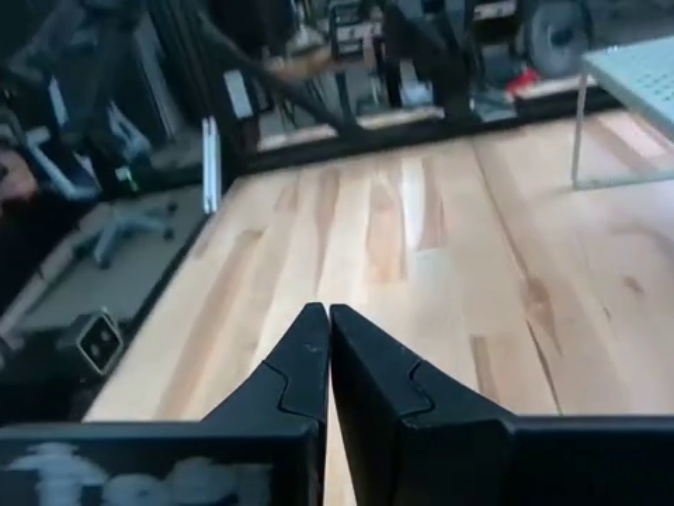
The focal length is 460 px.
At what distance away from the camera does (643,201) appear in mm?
463

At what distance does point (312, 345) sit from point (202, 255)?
1.657 ft

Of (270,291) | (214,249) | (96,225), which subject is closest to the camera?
(270,291)

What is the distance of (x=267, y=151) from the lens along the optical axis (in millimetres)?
763

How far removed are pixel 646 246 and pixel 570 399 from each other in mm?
184

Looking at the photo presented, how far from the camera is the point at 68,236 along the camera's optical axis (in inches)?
101.94

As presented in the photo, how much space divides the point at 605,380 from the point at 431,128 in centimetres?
46.4

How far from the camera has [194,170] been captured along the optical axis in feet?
2.54

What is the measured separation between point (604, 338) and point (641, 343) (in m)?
0.02

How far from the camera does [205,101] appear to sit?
2.236ft

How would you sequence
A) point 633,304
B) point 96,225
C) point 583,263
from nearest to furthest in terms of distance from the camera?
point 633,304, point 583,263, point 96,225

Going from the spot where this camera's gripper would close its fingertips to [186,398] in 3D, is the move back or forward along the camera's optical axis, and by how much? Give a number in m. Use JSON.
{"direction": "forward", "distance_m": 0.253}

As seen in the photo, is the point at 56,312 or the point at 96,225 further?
the point at 96,225

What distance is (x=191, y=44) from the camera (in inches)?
25.07

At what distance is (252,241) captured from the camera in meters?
0.56

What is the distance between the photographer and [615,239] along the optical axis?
0.42 meters

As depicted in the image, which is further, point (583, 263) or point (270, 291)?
point (270, 291)

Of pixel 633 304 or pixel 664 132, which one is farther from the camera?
pixel 633 304

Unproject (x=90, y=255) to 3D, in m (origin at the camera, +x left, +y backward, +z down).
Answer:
(1.406, -2.477, 0.011)

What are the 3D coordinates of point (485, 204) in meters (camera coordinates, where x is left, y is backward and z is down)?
(-0.161, -0.519, -0.053)

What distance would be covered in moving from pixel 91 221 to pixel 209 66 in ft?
8.23

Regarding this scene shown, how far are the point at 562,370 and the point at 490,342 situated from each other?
0.164 ft

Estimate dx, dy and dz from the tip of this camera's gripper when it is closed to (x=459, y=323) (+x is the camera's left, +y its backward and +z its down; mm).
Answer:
(-97, -267, 39)

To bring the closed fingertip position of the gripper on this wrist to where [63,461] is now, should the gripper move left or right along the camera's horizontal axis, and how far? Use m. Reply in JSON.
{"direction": "left", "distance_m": 0.020}

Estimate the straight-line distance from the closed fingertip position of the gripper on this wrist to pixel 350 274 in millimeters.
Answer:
352

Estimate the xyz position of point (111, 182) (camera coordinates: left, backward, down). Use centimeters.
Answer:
(40.9, -79.0, -12.9)

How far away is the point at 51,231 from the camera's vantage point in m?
2.44
